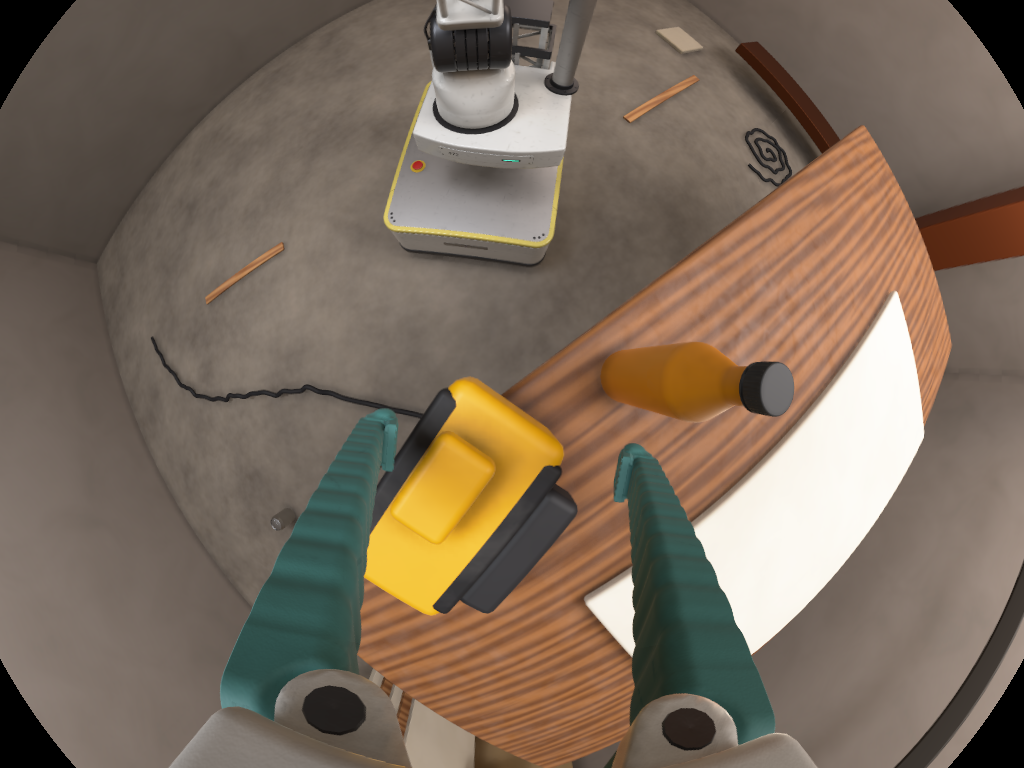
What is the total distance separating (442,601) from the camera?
13.45 inches

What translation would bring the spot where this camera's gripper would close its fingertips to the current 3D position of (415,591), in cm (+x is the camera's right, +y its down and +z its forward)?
(-10.6, 17.5, 4.3)

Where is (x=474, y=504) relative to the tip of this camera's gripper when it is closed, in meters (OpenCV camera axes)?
(-0.034, 0.061, 0.040)

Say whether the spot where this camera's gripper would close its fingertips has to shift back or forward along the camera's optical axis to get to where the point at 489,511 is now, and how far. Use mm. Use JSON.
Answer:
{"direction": "forward", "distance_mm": 42}

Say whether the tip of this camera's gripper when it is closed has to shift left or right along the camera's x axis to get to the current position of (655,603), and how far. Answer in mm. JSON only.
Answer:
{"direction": "right", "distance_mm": 45}

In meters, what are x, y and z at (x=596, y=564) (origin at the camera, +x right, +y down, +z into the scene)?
(0.125, 0.268, 0.463)

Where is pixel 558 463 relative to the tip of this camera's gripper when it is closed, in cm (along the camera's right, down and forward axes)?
(5.1, 2.0, 4.8)

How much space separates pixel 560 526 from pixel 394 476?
7.10 inches

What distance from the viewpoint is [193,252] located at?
3.729ft

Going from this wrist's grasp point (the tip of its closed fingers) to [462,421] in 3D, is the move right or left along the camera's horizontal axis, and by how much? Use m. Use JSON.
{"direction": "left", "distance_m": 0.044}

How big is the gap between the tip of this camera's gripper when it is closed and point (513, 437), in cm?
4.0

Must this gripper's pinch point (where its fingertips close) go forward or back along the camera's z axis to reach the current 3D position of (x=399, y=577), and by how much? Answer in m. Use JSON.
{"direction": "forward", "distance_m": 0.041}

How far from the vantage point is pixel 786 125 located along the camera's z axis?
1.25m

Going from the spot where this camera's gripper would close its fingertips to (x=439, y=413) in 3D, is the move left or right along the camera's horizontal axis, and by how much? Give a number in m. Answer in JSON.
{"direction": "left", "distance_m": 0.066}

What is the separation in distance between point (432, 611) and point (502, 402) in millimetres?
262

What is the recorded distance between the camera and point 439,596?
1.119 ft

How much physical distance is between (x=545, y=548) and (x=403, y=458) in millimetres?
179

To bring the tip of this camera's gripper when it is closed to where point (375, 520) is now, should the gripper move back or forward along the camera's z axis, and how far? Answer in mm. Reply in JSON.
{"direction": "forward", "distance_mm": 36}

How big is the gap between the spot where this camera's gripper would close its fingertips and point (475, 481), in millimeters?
36

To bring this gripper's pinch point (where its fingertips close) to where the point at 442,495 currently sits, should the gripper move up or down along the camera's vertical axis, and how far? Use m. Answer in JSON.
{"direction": "down", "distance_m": 0.036}
